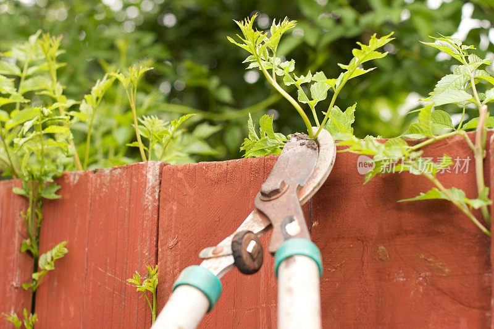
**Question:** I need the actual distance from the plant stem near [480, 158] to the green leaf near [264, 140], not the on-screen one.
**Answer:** 252 mm

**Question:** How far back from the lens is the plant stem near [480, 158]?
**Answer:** 622 mm

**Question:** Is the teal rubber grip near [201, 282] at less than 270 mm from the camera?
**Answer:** no

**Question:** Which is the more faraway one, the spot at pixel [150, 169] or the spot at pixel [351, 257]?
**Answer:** the spot at pixel [150, 169]

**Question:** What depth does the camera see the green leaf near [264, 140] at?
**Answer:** 774 mm

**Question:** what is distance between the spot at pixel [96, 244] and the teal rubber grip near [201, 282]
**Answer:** 345 mm

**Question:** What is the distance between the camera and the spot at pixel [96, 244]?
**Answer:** 888 mm

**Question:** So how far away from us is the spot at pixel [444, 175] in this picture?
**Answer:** 648 mm

